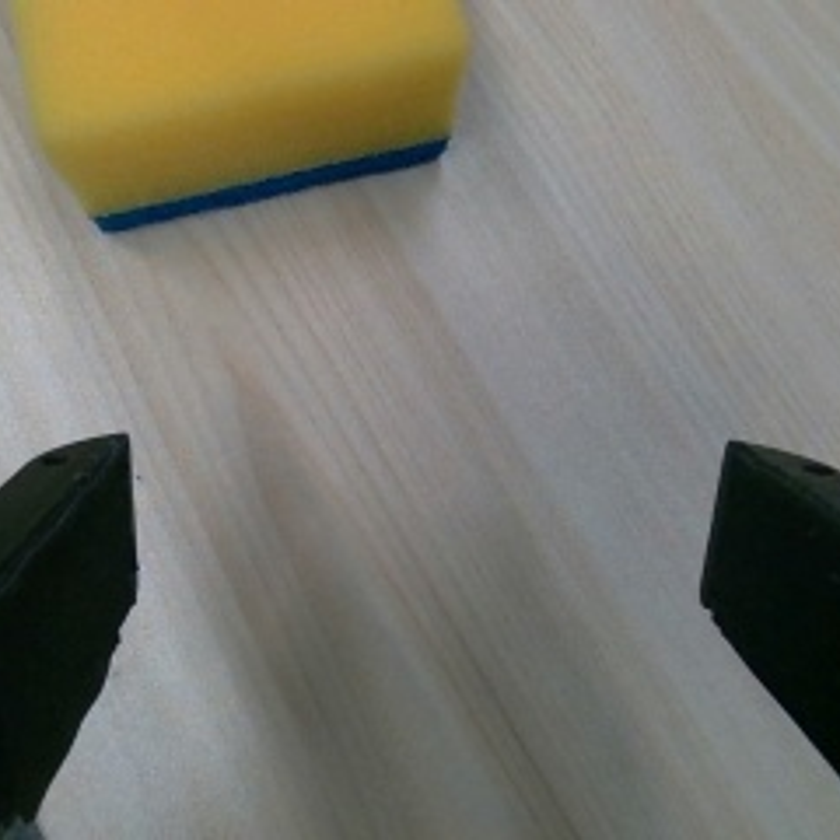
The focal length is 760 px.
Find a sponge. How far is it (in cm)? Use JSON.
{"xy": [239, 96], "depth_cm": 11.6}
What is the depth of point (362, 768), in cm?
13.3
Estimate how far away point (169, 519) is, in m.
0.14
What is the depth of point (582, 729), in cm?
13.5
